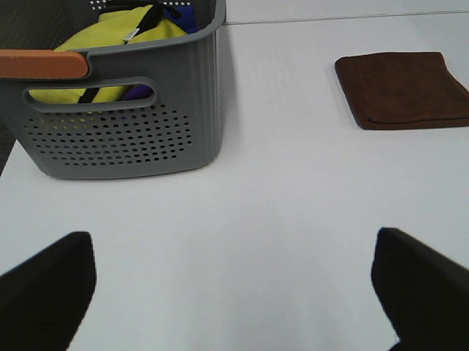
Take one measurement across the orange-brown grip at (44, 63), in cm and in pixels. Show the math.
Real span: about 2.3 cm
Edge pixels: (44, 50), (44, 79)
Span in the image = 79 - 50 = 29 px
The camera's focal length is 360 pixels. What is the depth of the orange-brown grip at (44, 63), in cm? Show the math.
Depth = focal length * real span / span in the image = 360 * 2.3 / 29 = 28.6 cm
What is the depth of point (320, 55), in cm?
58.3
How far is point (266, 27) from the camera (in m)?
0.639
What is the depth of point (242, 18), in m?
0.661
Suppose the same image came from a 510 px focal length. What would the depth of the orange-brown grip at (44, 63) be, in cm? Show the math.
Depth = focal length * real span / span in the image = 510 * 2.3 / 29 = 40.4 cm
